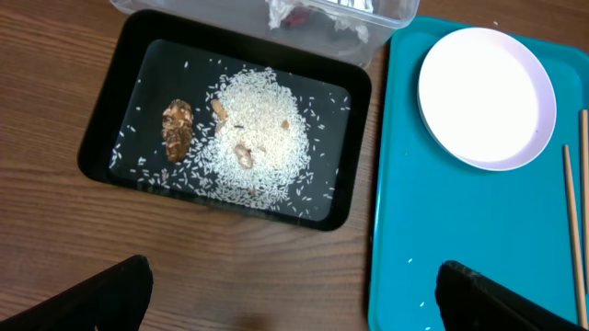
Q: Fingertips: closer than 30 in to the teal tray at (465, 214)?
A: yes
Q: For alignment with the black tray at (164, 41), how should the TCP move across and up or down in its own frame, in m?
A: left 0.152 m, up 0.051 m
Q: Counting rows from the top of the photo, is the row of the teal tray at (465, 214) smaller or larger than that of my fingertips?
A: smaller
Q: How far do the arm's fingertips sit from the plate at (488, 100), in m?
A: 0.404 m
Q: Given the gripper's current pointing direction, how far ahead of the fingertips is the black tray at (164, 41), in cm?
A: 30.1 cm
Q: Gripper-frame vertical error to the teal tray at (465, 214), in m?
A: down 0.141 m
